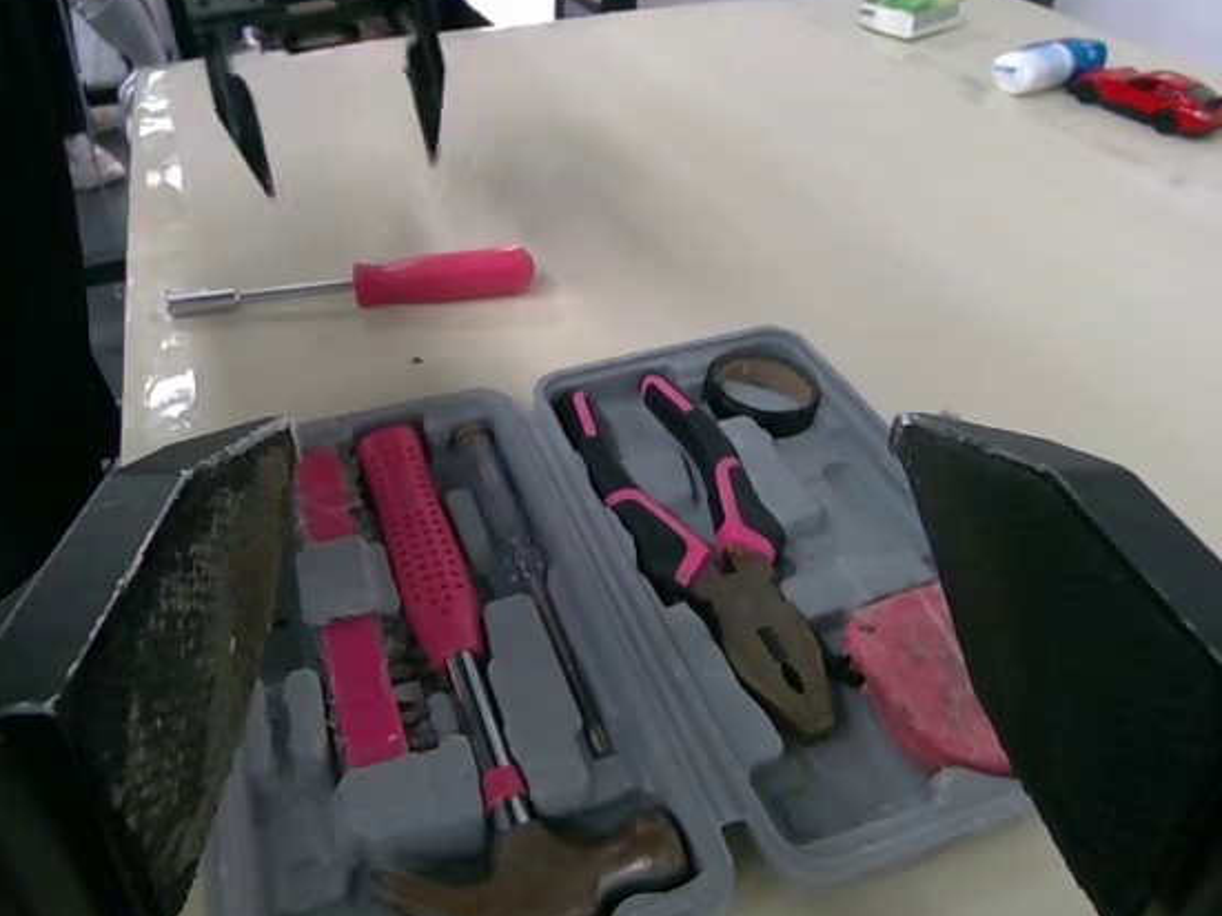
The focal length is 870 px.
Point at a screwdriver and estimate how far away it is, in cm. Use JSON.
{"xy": [480, 271], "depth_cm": 42.1}
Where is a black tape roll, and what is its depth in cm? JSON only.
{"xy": [737, 369], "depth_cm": 35.2}
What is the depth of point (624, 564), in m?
0.271
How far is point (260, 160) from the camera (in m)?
0.424
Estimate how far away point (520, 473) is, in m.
0.307
